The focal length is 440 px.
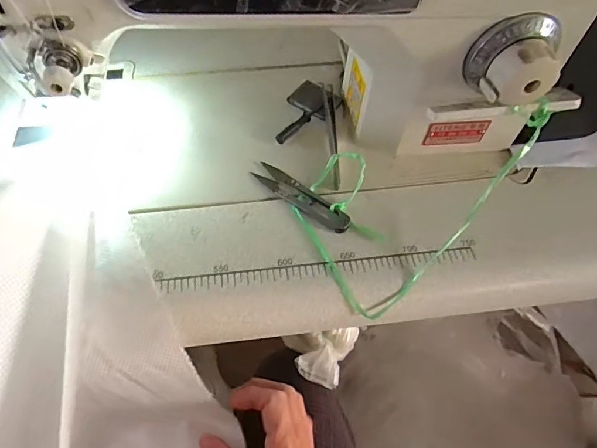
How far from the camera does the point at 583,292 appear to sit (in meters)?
0.36

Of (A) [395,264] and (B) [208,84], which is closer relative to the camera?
(A) [395,264]

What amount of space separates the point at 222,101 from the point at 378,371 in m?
0.51

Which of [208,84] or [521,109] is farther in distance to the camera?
[208,84]

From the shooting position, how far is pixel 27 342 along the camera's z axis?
0.27 metres

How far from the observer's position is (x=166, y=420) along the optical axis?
0.36 m

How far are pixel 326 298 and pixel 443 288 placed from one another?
0.09 m

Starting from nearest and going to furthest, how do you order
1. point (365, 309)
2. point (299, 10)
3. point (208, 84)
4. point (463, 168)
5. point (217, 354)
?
point (299, 10)
point (365, 309)
point (463, 168)
point (208, 84)
point (217, 354)

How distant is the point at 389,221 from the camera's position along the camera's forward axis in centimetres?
36.7

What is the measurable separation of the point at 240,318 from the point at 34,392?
0.455 ft

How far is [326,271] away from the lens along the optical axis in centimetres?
33.7

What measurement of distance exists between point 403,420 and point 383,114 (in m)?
0.48

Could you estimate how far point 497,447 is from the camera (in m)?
0.64

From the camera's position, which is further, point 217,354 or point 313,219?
point 217,354

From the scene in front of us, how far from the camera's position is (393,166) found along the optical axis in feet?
1.33

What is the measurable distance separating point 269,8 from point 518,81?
175 mm

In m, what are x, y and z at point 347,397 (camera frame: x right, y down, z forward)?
(0.082, 0.295, 0.750)

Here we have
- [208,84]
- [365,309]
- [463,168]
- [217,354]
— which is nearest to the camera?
[365,309]

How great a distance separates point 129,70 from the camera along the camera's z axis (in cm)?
45.2

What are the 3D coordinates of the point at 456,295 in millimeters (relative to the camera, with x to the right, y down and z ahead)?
(123, 56, 349)

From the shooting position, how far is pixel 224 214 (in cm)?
36.2

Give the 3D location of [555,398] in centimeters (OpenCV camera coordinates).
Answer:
(37.8, 25.8, 67.1)

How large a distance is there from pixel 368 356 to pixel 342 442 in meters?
0.32
